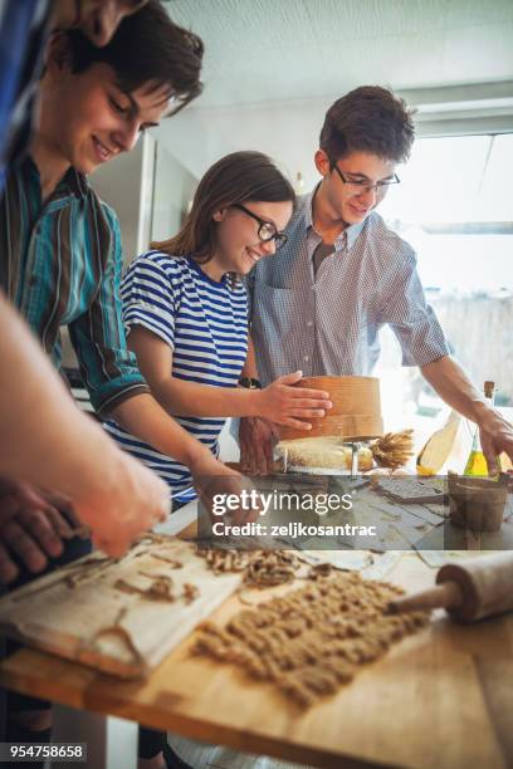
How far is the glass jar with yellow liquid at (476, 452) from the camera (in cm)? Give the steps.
Endpoints: (484, 381), (478, 477)
True size ≈ 25.2 cm
Size in the image = √((484 − 478)² + (477 − 381)²) = 96 px
Focal length ≈ 550 px
Distance = focal length × true size ÷ size in the image = 550 × 25.2 ÷ 96 = 144.4 cm
